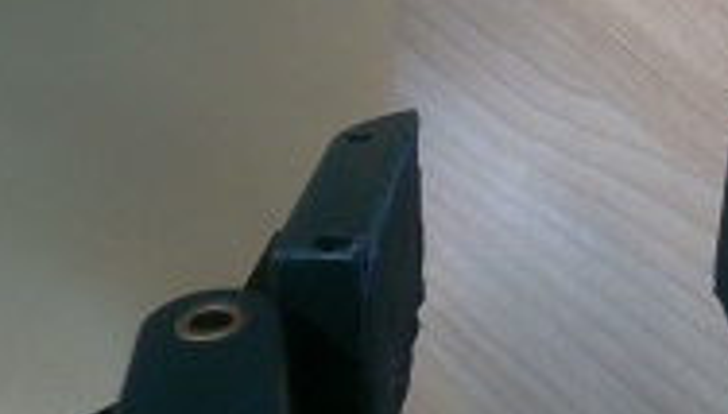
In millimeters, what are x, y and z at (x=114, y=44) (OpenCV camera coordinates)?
(-30, -20, 105)

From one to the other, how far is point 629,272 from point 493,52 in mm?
75

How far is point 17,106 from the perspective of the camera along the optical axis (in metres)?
0.105

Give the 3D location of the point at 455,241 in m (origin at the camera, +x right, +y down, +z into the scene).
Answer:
(0.022, 0.008, 0.196)

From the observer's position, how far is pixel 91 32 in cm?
10.2

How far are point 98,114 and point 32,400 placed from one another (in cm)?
6.5

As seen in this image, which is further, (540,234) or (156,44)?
(540,234)

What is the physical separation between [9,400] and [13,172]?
2.20 inches

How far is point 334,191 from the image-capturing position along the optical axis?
8.7cm

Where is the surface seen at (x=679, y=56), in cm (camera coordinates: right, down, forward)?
(8.6, -4.1, 21.8)

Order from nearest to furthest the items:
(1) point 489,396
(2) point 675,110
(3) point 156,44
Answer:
(3) point 156,44 → (1) point 489,396 → (2) point 675,110

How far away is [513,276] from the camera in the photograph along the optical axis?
0.621 feet

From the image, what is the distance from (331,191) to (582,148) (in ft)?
0.435

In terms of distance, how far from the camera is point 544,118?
212 mm

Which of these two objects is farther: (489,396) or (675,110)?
(675,110)

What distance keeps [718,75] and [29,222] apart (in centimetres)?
17.1

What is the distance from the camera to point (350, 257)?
75 mm

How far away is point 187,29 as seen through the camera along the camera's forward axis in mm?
112

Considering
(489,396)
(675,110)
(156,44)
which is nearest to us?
(156,44)

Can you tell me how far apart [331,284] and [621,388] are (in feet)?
0.378

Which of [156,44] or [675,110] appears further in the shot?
[675,110]

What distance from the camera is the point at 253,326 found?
0.073 metres

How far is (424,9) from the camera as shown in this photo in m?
0.239
